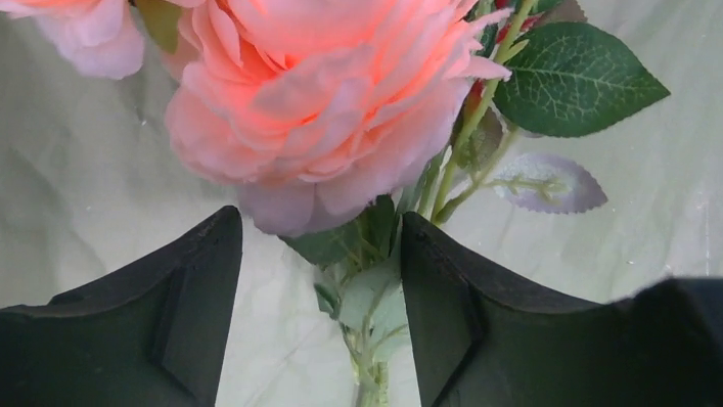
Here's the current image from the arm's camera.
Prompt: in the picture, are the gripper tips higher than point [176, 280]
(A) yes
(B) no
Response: (A) yes

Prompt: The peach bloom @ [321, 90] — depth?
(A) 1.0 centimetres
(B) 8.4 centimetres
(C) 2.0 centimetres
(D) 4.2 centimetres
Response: (B) 8.4 centimetres

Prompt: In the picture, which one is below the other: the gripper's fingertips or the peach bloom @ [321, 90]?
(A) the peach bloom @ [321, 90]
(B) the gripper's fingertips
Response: (B) the gripper's fingertips

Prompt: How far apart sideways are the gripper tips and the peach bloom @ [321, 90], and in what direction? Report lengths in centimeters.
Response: 0.2 centimetres to the right

